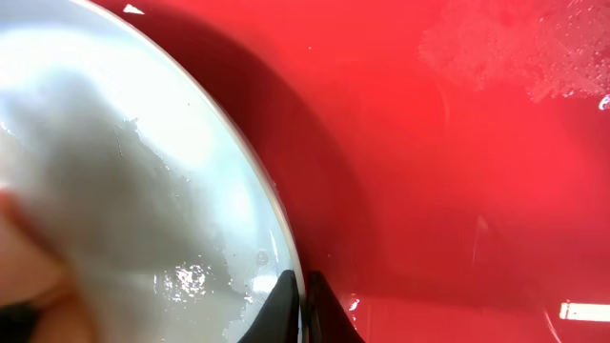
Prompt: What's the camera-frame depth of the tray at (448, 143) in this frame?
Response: It's roughly 8.2 cm from the lens.

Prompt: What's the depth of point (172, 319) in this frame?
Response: It's roughly 11.2 cm from the lens.

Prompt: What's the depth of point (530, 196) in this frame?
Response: It's roughly 8.0 cm from the lens.

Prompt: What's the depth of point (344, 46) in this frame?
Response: It's roughly 8.3 cm from the lens.

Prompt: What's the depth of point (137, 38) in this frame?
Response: It's roughly 9.2 cm from the lens.

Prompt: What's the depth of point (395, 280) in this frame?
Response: It's roughly 9.5 cm from the lens.

